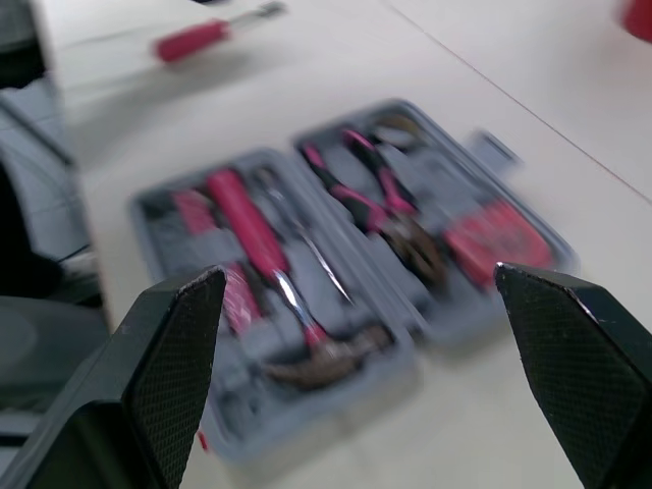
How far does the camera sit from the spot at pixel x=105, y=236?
Estimated at 29.9 centimeters.
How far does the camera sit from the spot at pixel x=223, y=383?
Estimated at 22.1 centimeters.
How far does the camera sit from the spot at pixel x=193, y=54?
Estimated at 44.3 centimeters.
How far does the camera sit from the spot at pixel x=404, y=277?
Estimated at 25.1 centimeters.
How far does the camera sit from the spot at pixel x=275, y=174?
Estimated at 30.8 centimeters.
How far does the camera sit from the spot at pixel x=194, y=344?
Estimated at 8.0 centimeters.
